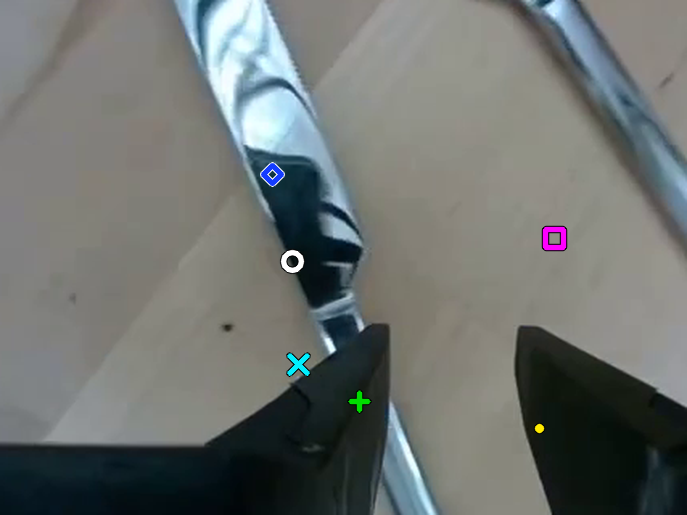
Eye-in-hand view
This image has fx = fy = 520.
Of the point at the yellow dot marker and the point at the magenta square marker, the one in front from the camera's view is the point at the yellow dot marker.
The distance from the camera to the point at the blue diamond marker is 4.9 inches.
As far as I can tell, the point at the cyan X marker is 5.3 inches from the camera.
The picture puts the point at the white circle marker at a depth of 5.1 inches.
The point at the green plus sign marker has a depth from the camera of 3.1 inches.
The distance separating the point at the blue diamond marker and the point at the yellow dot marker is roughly 3.2 inches.
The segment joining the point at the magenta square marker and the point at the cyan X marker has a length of 3.0 inches.
